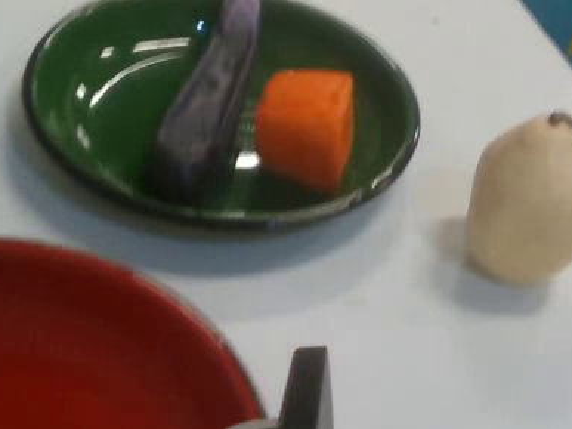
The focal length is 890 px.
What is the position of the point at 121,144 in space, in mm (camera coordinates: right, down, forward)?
(-93, -40, 518)

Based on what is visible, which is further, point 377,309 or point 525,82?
point 525,82

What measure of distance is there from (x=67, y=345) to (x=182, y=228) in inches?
3.94

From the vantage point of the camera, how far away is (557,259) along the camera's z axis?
0.45 metres

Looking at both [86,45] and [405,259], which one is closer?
[405,259]

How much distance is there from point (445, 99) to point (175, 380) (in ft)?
1.00

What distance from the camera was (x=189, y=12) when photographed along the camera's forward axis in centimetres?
60.3

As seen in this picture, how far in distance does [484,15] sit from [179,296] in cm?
40.5

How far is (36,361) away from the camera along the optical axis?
39.9cm

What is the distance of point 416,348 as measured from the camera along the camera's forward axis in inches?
17.39

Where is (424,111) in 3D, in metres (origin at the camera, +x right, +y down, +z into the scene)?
(0.092, -0.069, 0.590)

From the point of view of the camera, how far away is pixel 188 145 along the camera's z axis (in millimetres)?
467

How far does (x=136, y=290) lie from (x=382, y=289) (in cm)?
13.4

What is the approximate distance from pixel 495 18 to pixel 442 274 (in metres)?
0.29

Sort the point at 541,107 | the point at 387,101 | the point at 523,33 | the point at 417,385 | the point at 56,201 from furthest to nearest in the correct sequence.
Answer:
1. the point at 523,33
2. the point at 541,107
3. the point at 387,101
4. the point at 56,201
5. the point at 417,385

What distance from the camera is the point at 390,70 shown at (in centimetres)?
55.9

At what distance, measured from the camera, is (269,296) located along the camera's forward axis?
1.488 feet

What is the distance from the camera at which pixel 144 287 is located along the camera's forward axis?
0.40 metres

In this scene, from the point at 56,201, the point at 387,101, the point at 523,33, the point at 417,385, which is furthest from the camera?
the point at 523,33

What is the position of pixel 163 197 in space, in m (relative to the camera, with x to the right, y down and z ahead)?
(-0.063, -0.009, 0.468)

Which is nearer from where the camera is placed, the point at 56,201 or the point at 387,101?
the point at 56,201

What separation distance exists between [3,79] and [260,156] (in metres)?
0.17

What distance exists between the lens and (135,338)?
15.75 inches
